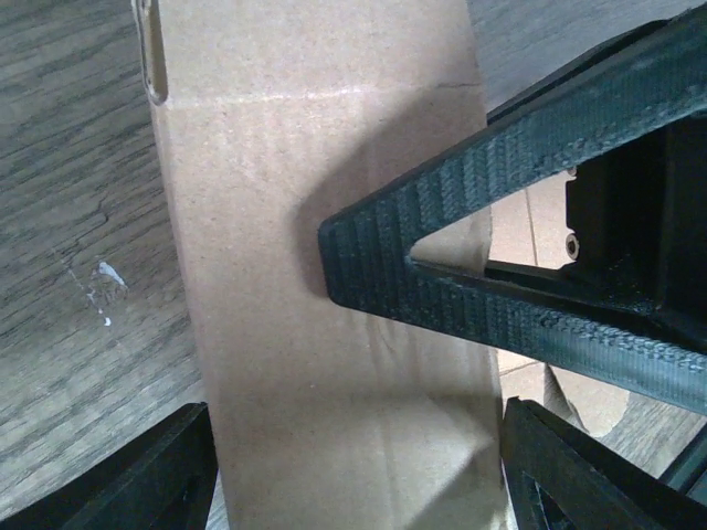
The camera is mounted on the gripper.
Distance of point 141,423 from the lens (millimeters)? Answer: 161 mm
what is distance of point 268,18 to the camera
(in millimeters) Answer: 76 mm
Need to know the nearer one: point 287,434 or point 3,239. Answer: point 287,434
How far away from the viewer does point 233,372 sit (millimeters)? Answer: 76 mm
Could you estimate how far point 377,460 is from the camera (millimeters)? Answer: 81 mm
